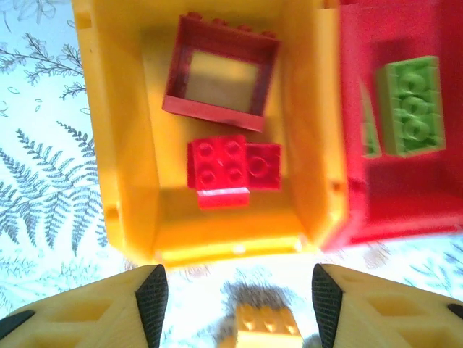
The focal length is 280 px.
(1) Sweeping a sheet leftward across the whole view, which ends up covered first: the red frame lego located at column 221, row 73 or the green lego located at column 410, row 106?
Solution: the green lego
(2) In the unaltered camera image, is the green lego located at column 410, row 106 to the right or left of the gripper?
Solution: right
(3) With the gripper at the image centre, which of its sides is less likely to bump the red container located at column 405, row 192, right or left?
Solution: left
